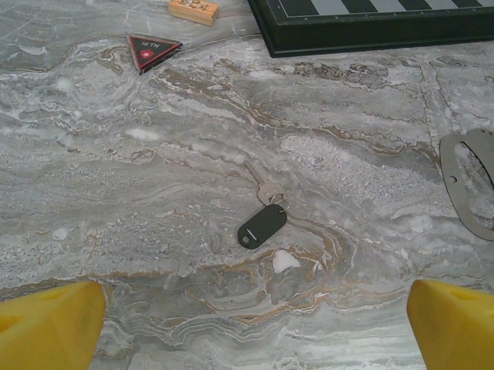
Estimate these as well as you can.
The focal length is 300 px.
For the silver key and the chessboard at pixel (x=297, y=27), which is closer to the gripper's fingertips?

The silver key.

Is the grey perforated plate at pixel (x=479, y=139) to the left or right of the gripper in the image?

Right.

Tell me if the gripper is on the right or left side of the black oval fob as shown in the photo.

Left.

